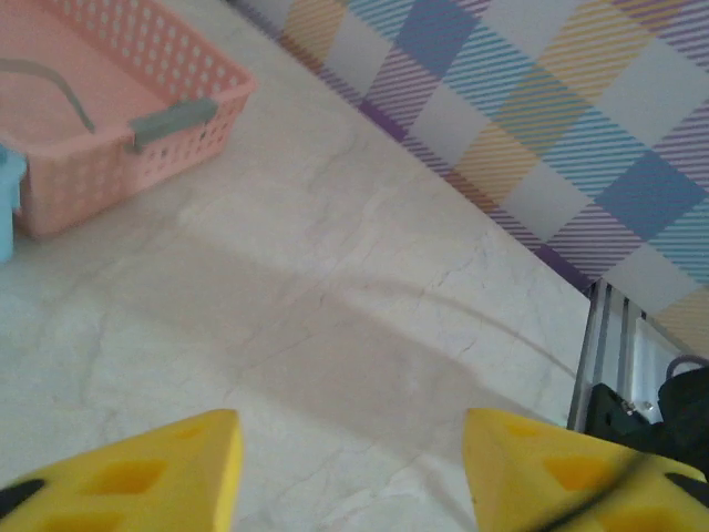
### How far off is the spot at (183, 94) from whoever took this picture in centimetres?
Roughly 41.3 cm from the viewpoint.

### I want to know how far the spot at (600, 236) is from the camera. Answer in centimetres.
Somewhere near 59.2 cm.

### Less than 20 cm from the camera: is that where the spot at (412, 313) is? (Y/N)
N

